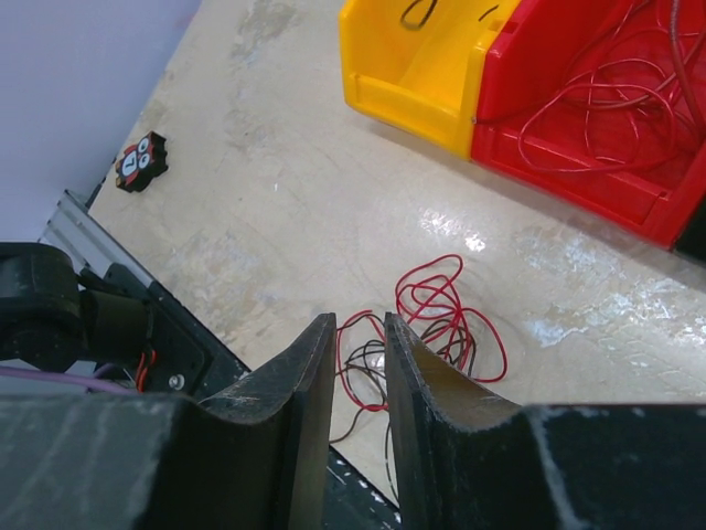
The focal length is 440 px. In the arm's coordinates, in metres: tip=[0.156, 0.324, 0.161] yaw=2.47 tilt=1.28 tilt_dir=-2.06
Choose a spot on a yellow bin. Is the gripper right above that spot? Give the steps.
Yellow bin: at (413, 54)
Going straight down, the gripper lands at: (481, 371)
Error right in the image ≈ -0.025 m
Error up in the image ≈ 0.248 m
Image right, in the arm's axes = (cos(yaw), sin(yaw)) = (cos(2.47), sin(2.47)) = (-0.783, 0.622)
Image up, in the arm's axes = (-sin(yaw), cos(yaw)) = (-0.622, -0.783)
Move = error right · image right + error up · image up = -0.025 · (-0.783, 0.622) + 0.248 · (-0.622, -0.783) = (-0.135, -0.210) m
Target = tip + move = (0.156, 0.324) + (-0.135, -0.210) = (0.021, 0.114) m
Distance to move = √((-0.135)² + (-0.210)²) = 0.250 m
Lined up (within 0.02 m)? 0.250 ≥ 0.02, so no
